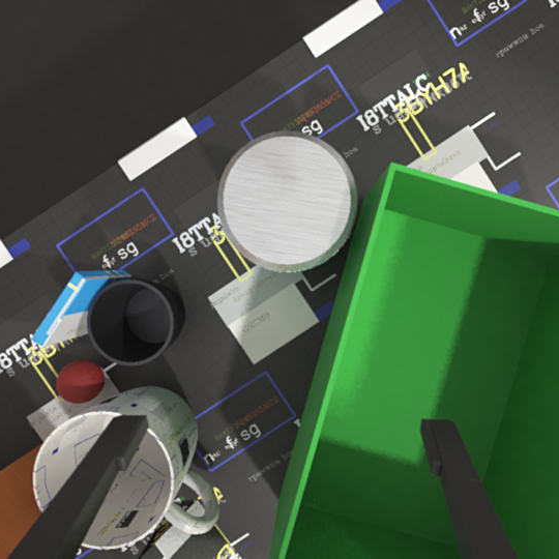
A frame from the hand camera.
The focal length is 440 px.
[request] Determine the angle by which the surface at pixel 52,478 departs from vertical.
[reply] 1°
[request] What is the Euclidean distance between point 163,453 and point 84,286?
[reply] 15.0 cm
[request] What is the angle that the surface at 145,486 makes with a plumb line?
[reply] 8°
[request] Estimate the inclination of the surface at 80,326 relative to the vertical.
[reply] 0°
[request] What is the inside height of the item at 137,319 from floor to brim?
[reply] 4.4 cm
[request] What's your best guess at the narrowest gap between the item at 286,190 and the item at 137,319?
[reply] 6.5 cm
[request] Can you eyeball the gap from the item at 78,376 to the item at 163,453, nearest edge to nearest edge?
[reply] 0.8 cm
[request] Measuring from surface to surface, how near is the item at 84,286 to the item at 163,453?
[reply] 4.7 cm
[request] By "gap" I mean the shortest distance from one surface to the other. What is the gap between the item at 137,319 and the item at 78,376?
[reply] 2.7 cm
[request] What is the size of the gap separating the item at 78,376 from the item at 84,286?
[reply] 2.0 cm
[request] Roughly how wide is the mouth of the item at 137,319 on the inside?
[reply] 5.3 cm
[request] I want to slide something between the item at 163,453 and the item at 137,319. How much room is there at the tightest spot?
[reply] 2.2 cm
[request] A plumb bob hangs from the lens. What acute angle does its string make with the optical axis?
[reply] 5°
